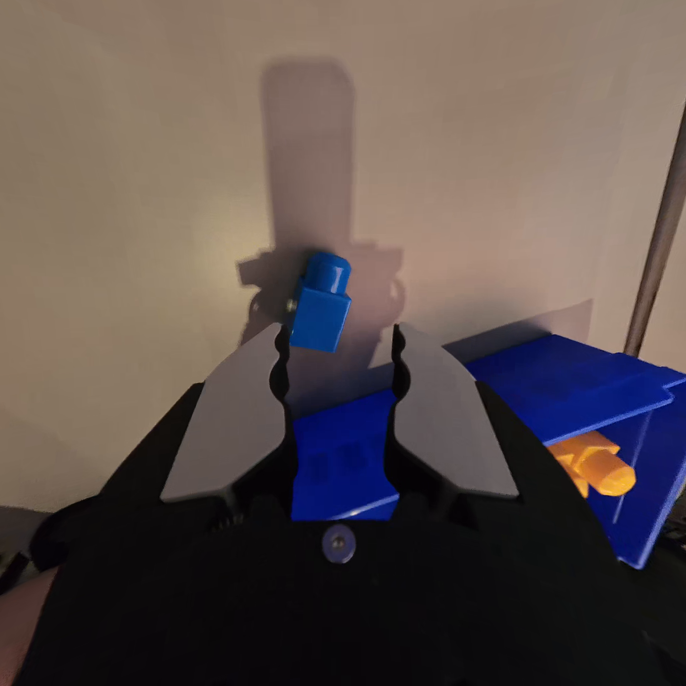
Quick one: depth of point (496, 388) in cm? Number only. 20.7
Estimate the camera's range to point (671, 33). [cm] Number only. 17.6
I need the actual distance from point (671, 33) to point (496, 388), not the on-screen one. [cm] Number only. 24.2
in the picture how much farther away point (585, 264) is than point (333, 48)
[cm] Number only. 8.7
